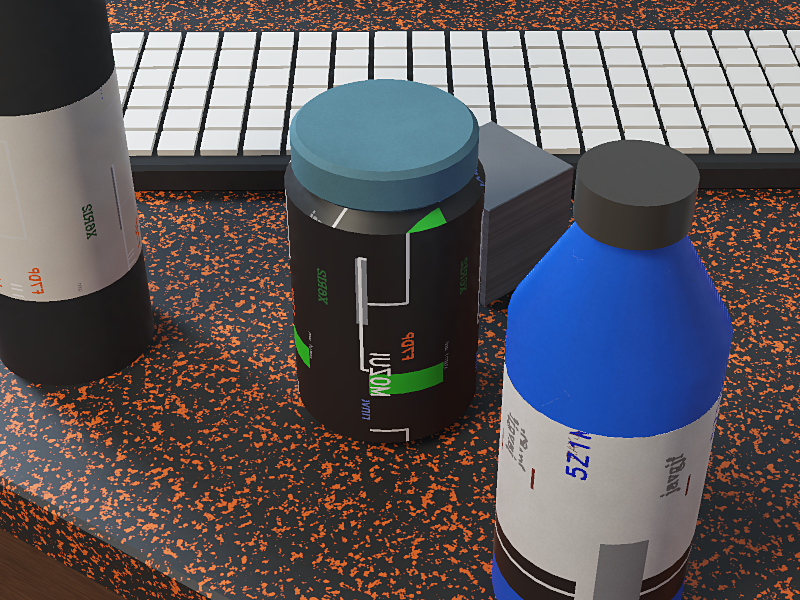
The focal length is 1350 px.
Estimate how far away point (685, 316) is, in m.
0.339
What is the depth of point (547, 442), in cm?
35.8
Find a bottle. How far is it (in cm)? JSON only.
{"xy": [610, 390], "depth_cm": 33.8}
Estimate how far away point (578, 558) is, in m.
0.379
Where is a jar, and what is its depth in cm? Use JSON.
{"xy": [385, 257], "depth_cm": 41.8}
